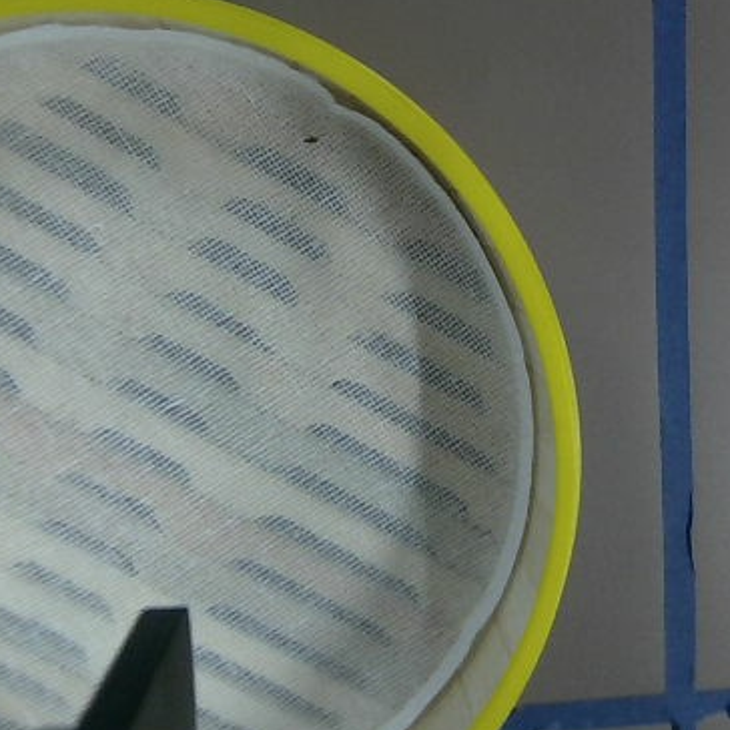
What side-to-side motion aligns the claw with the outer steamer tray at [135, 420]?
3.3 inches left or so.

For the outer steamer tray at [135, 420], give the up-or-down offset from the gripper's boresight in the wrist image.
Offset is 0.5 inches up.

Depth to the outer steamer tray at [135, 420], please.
Looks like 9.7 inches.

